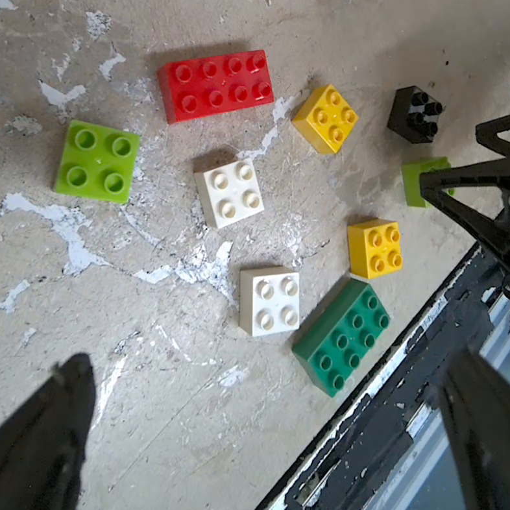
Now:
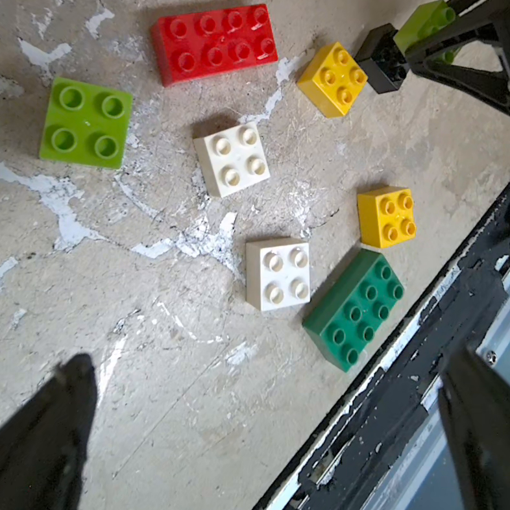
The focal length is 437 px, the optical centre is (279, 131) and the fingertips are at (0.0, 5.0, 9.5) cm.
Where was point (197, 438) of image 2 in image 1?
[189, 456]
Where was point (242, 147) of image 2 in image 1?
[239, 182]
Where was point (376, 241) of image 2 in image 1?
[363, 271]
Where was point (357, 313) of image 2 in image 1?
[344, 340]
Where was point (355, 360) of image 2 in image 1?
[341, 386]
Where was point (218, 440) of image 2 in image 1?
[209, 459]
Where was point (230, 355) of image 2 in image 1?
[223, 378]
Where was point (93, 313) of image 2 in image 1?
[96, 334]
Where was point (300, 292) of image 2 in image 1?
[289, 320]
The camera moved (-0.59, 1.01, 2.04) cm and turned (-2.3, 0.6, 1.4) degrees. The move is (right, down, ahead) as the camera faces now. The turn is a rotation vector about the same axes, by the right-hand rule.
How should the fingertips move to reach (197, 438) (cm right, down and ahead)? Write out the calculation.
Same point in image 1: (189, 456)
Lens distortion: small
Without the rotation = (189, 456) rotated by (2.3, -0.6, -1.4) degrees = (194, 432)
Disparity in y = 432 − 438 = -6 px, too small to triangulate
Depth by eye ≈ 23.6 cm
Right of the camera ≈ -4.4 cm
Down from the camera ≈ 15.5 cm
From the fingertips = (right, down, depth) − fingertips = (-4.4, 15.5, 23.6) − (0.0, 5.0, 9.5) = (-4.4, 10.5, 14.1) cm
Would the fingertips close on that exact spot? no
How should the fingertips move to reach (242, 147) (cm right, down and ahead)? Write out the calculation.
Same point in image 1: (239, 182)
Lens distortion: small, but non-square pixels can throw off triangulation
Depth by eye ≈ 23.8 cm
Right of the camera = (x − centre x) × depth / focal length = (242 − 279) × 23.8 / 437 = -2.0 cm
Down from the camera = (y − centre y) × depth / focal length = (147 − 131) × 23.8 / 437 = 0.9 cm
From the fingertips = (right, down, depth) − fingertips = (-2.0, 0.9, 23.8) − (0.0, 5.0, 9.5) = (-2.0, -4.1, 14.3) cm
Would the fingertips close on that exact spot? no
